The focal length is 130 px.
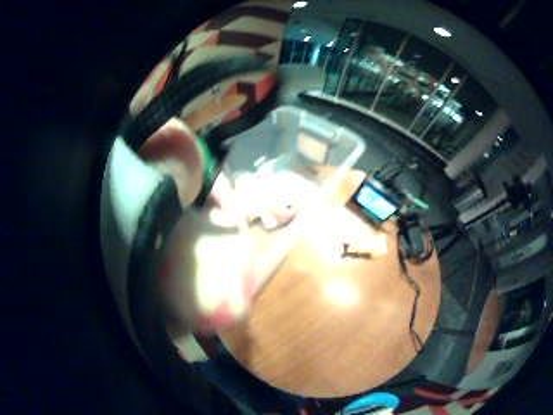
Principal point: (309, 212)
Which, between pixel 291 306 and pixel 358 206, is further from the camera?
pixel 358 206

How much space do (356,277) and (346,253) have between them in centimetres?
6.9

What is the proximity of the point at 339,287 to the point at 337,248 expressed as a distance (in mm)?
103

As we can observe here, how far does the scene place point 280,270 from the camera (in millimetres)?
308

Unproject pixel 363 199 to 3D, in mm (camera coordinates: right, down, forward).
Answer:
(156, -35, 357)

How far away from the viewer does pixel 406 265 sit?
12.11 inches

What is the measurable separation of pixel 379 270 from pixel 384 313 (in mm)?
121

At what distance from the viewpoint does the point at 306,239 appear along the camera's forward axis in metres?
0.347

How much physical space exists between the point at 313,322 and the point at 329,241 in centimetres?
21.1

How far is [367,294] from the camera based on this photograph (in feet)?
0.911

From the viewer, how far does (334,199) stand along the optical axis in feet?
1.323

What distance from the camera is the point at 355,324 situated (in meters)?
0.242

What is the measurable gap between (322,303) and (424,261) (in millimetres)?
333

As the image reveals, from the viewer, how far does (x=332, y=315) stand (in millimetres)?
255

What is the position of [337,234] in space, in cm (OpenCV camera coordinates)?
(7.9, 6.1, 35.3)

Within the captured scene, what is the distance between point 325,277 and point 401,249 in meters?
0.237

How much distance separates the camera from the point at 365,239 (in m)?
0.334

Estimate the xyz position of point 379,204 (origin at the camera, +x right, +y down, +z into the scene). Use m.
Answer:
(0.190, -0.020, 0.329)

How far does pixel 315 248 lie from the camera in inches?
13.28

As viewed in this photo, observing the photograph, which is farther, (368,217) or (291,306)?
(368,217)
